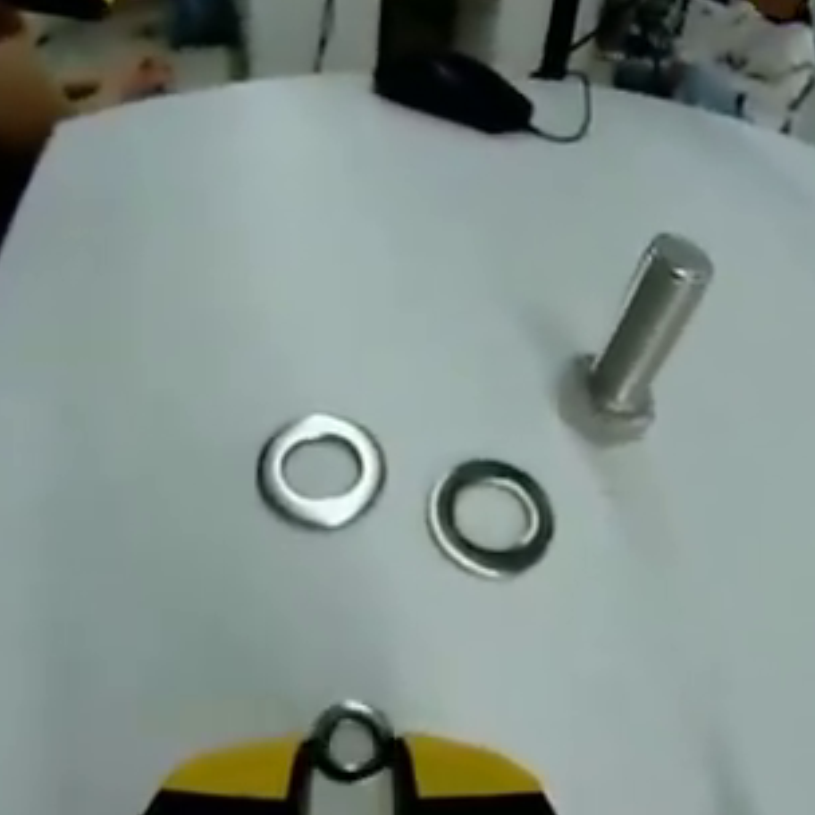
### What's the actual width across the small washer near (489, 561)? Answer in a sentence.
The real-world width of the small washer near (489, 561) is close to 0.035 metres.

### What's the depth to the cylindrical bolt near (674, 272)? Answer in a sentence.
The picture puts the cylindrical bolt near (674, 272) at a depth of 0.115 metres.

